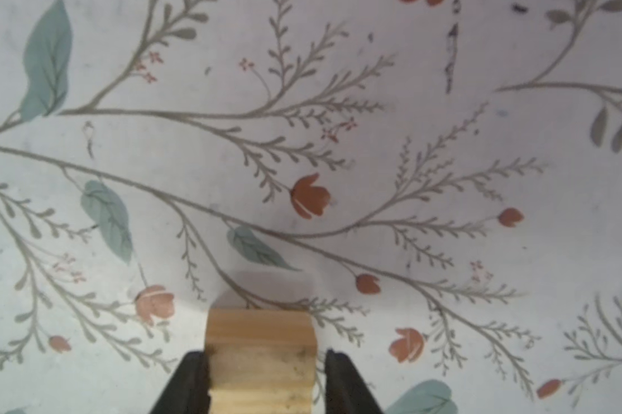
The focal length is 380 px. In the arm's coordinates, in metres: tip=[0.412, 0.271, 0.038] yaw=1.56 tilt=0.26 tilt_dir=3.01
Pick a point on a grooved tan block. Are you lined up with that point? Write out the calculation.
Grooved tan block: pixel (257, 343)
Spot straight below the gripper: (263, 373)
Gap right in the image ≈ -0.002 m
Gap up in the image ≈ 0.007 m
Image right, in the arm's axes = (cos(yaw), sin(yaw)) = (cos(1.56), sin(1.56)) = (0.011, 1.000)
Image up, in the arm's axes = (-sin(yaw), cos(yaw)) = (-1.000, 0.011)
Move = gap right × image right + gap up × image up = -0.002 × (0.011, 1.000) + 0.007 × (-1.000, 0.011) = (-0.007, -0.002) m
Target = tip + move = (0.412, 0.271) + (-0.007, -0.002) = (0.405, 0.269) m
Length of the move = √((-0.007)² + (-0.002)²) = 0.007 m
Lined up (within 0.02 m)? 0.007 < 0.02, so yes
